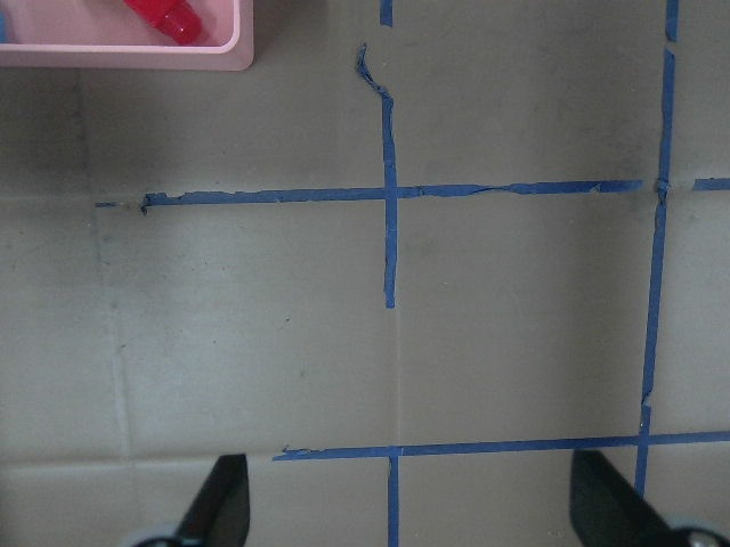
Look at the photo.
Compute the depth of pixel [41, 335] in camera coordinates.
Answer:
468 mm
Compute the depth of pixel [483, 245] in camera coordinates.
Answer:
467 mm
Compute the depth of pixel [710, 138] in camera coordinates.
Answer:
458 mm
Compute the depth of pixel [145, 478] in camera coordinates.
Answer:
496 mm
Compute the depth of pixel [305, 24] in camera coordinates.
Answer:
429 mm
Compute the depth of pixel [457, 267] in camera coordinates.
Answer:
470 mm
